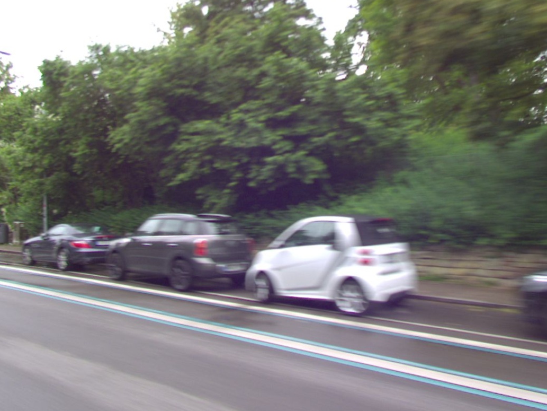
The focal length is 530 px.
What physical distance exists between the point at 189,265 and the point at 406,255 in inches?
171

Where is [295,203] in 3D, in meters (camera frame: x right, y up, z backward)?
(0.70, 0.08, -16.97)

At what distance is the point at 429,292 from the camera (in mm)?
10072

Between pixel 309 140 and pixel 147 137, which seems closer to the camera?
pixel 309 140

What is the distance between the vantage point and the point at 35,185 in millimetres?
21610

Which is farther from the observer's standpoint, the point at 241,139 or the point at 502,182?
the point at 241,139

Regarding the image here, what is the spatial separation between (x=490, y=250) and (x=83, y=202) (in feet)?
58.5

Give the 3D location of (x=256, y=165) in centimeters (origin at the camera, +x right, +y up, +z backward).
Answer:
(-50, 115, -1545)

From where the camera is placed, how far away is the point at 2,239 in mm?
26187

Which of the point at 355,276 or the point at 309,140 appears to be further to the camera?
the point at 309,140

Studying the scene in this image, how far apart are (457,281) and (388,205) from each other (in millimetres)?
2492

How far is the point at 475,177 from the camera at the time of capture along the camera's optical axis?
43.8 feet

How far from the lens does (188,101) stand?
785 inches

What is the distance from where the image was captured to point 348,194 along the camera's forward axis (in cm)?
1570

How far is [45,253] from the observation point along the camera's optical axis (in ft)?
50.2

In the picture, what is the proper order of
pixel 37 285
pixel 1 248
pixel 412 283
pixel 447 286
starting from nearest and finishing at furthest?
pixel 412 283 < pixel 447 286 < pixel 37 285 < pixel 1 248

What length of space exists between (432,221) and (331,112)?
206 inches

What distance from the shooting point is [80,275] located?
1405 cm

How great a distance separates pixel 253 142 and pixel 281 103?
1358 millimetres

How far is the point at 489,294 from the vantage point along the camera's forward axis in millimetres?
9895

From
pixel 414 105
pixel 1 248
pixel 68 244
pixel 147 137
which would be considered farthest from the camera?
pixel 1 248

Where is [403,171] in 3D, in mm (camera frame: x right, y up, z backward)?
(3996, 1006, -16148)

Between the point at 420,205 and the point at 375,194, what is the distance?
117 inches
